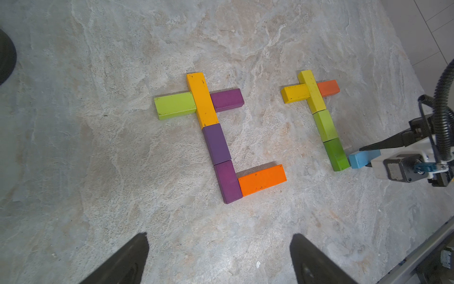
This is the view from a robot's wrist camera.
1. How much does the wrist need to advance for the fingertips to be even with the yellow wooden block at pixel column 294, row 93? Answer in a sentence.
Depth-wise, along the approach, the yellow wooden block at pixel column 294, row 93 lies in front of the fingers by 269 millimetres.
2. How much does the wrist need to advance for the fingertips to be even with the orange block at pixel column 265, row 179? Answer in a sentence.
Depth-wise, along the approach, the orange block at pixel column 265, row 179 lies in front of the fingers by 150 millimetres.
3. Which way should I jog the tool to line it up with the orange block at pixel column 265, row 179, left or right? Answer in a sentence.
The orange block at pixel column 265, row 179 is positioned to the gripper's right.
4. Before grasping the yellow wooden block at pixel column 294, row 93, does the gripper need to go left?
No.
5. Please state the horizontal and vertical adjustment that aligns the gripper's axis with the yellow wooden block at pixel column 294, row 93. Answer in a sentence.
It's 147 millimetres right and 38 millimetres up in the gripper's frame.
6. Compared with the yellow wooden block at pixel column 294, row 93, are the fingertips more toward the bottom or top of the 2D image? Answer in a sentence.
The fingertips are closer to the bottom edge than the yellow wooden block at pixel column 294, row 93.
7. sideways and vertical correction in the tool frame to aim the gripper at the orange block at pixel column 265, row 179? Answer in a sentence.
It's 73 millimetres right and 71 millimetres down in the gripper's frame.
